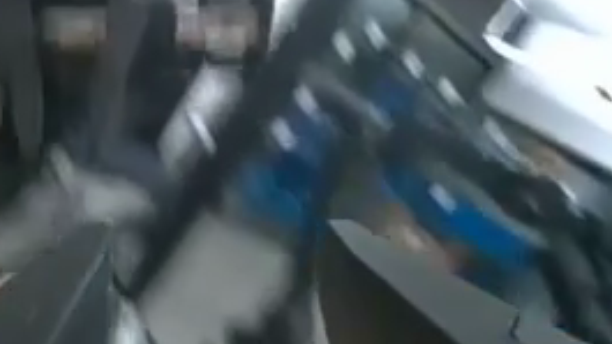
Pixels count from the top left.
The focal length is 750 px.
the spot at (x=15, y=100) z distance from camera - 11.9 inches.
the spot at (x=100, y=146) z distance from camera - 11.9 inches.
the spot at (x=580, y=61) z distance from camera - 189.7 inches.
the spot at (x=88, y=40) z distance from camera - 12.5 inches.
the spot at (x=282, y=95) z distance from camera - 30.3 inches.
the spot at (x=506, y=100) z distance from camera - 206.7 inches.
